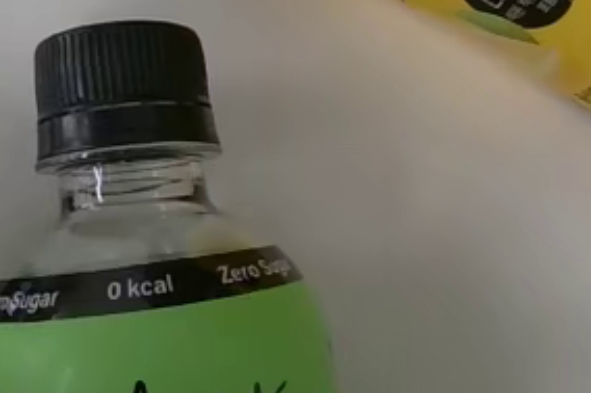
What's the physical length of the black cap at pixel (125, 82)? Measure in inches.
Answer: 1.2
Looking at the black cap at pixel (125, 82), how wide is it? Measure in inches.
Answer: 0.8
